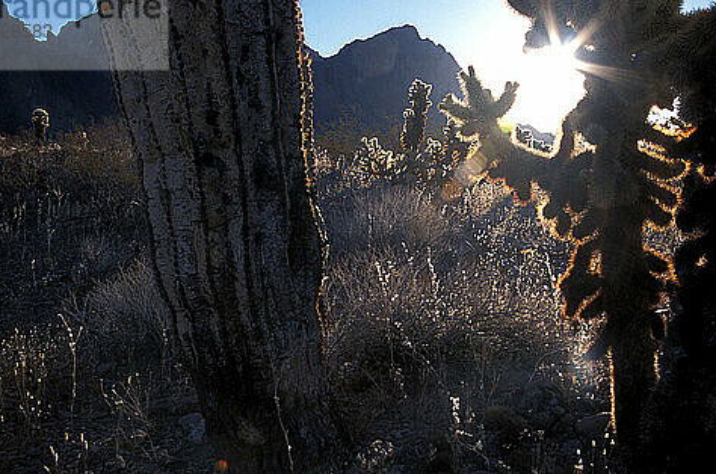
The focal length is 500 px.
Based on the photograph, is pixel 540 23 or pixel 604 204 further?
pixel 540 23

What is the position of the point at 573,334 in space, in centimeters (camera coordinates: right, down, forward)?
(161, 73, 358)

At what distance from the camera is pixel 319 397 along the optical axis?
7.77 feet

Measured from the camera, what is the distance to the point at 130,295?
461 cm

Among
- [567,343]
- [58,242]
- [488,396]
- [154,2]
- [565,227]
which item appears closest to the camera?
[154,2]

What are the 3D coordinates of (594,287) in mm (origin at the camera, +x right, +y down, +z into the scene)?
(1125, 241, 2279)

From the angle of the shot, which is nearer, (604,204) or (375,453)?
(604,204)

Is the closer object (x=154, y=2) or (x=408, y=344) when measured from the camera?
(x=154, y=2)

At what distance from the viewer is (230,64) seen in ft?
6.31

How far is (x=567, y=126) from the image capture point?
91.4 inches

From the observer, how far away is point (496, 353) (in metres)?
3.51

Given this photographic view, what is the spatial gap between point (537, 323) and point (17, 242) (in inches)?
298

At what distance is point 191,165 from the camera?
1958 millimetres

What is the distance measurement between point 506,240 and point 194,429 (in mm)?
4791

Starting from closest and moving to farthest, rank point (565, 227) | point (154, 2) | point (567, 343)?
point (154, 2) → point (565, 227) → point (567, 343)

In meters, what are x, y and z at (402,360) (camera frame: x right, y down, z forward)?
(0.32, 0.89, 3.52)

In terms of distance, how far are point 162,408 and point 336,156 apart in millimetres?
12593

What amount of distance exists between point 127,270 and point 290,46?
518 cm

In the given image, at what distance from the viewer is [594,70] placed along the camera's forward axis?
210 cm

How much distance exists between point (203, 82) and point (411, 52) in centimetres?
6244

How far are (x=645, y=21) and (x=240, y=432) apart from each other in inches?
97.7

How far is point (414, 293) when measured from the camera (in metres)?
3.87

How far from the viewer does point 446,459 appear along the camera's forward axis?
2.40 m
